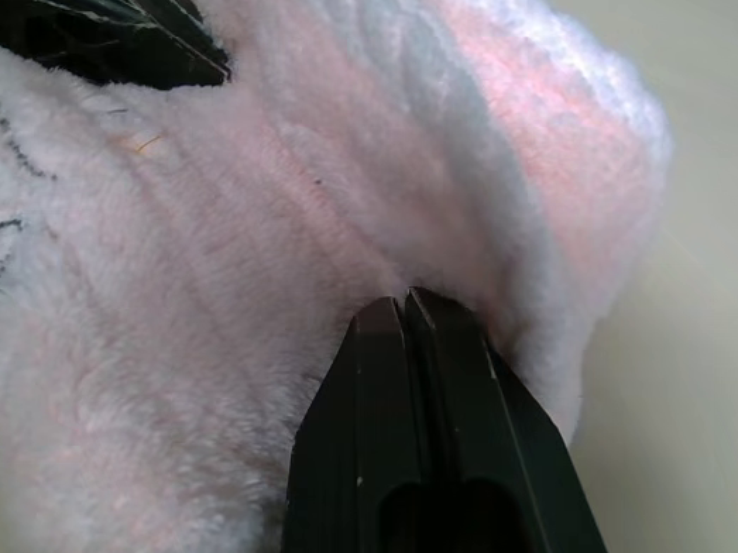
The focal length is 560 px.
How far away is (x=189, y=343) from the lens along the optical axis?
0.08 meters

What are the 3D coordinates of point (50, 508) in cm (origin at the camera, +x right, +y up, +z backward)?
(-3.6, -2.6, -6.0)

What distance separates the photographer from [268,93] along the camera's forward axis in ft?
0.33

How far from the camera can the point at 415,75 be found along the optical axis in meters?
0.08

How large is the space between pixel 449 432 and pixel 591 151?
4.8 centimetres

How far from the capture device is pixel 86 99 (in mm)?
98

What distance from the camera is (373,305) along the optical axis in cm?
8.1

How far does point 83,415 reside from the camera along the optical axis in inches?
2.58

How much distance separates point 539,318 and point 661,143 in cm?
3.8

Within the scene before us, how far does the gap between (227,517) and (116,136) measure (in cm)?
6.7

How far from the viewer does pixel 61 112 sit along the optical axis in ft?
0.31

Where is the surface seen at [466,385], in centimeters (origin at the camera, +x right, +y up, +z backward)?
(1.1, -1.3, -6.5)

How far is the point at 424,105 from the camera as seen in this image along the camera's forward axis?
0.271ft

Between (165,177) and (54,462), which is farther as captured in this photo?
(165,177)

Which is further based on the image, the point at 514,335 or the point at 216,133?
the point at 216,133

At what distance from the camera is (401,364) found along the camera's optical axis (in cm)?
6.9

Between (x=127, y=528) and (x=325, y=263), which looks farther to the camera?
(x=325, y=263)

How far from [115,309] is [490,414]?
52 mm

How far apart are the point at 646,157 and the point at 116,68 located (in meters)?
0.09

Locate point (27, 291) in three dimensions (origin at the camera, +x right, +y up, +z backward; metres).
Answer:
(-0.046, -0.002, -0.073)

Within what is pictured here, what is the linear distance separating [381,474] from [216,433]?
25 mm
